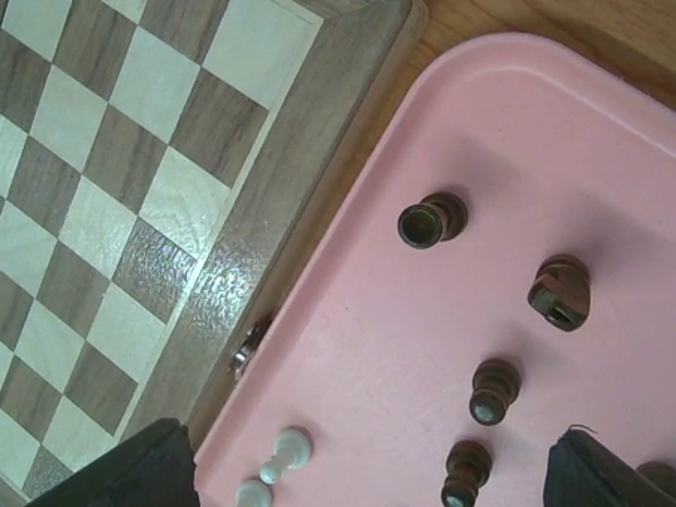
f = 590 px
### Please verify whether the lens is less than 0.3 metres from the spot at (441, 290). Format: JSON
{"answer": true}

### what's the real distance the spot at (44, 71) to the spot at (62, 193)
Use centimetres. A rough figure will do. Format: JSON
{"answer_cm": 5}

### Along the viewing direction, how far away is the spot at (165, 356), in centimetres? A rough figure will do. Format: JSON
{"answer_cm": 23}

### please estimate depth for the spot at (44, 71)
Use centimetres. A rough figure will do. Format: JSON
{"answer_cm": 23}

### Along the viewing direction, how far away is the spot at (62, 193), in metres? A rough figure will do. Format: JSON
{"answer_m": 0.23}

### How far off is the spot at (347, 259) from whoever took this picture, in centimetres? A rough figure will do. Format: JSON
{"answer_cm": 21}

